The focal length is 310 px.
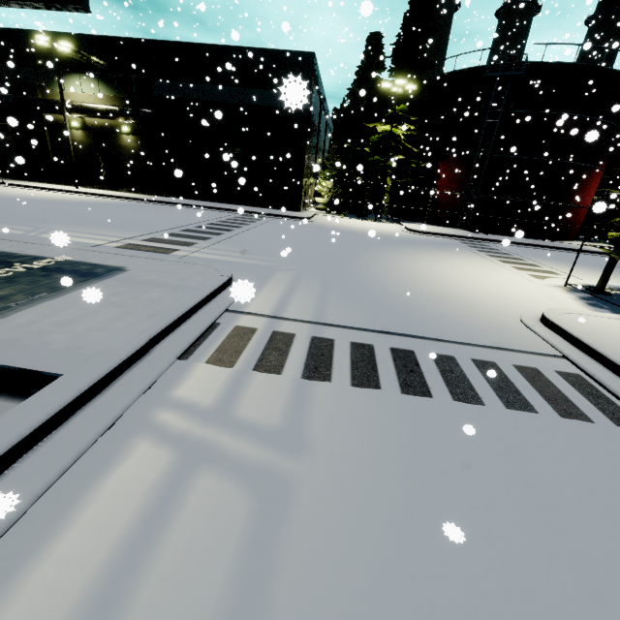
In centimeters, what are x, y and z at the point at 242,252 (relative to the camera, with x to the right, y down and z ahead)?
(-243, -208, 1121)

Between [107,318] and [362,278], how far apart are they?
6.80m

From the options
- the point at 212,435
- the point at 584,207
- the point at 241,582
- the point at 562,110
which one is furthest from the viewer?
the point at 584,207

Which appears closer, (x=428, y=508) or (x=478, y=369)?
(x=428, y=508)

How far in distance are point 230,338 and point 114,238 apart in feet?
28.9

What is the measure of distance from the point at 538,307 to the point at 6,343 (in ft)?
36.6

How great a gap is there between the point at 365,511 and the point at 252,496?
966mm

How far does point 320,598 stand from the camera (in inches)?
80.0

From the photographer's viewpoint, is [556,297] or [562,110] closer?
[556,297]

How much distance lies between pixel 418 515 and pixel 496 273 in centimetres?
1198

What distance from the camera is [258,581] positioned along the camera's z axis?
82.1 inches

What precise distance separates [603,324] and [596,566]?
657cm

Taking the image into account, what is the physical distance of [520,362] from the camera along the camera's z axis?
17.9 ft

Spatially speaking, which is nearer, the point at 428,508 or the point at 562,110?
the point at 428,508

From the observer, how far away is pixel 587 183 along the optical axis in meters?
25.9

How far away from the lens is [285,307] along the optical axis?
6.68m

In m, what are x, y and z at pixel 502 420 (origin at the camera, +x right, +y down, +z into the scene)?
(2.41, 1.39, 3.89)

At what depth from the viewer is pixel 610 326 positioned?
685cm

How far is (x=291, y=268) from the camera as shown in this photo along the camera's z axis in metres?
9.75

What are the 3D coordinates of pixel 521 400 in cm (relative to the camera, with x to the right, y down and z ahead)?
(300, 129, 440)

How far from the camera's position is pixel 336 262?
37.0 feet

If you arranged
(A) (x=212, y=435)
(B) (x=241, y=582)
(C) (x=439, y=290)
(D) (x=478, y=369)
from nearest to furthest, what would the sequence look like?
1. (B) (x=241, y=582)
2. (A) (x=212, y=435)
3. (D) (x=478, y=369)
4. (C) (x=439, y=290)

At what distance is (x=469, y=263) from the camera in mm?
13562
